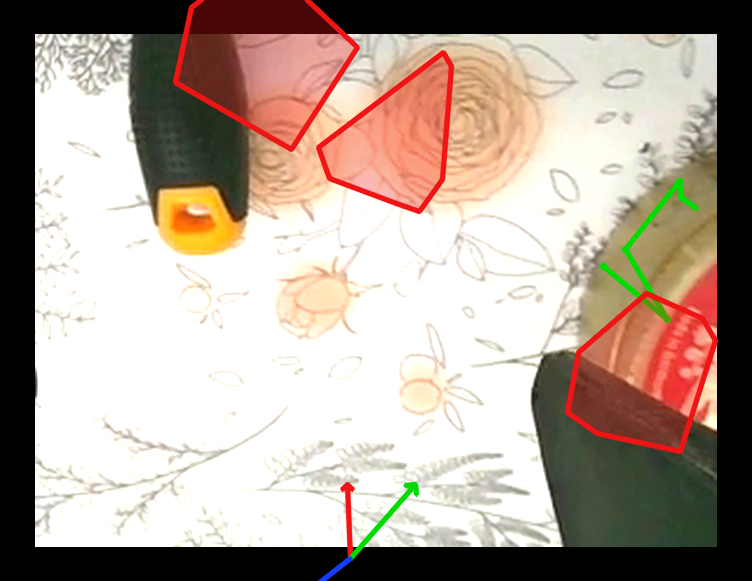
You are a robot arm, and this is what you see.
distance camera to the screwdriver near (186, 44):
187 millimetres.
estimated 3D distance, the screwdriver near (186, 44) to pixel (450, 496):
141 millimetres.
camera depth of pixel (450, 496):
258 millimetres.
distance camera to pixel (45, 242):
224 millimetres.
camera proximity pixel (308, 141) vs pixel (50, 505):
Pixel (308, 141).
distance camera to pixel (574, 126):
221 millimetres.
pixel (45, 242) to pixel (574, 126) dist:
132 millimetres.
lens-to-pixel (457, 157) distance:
222 millimetres.
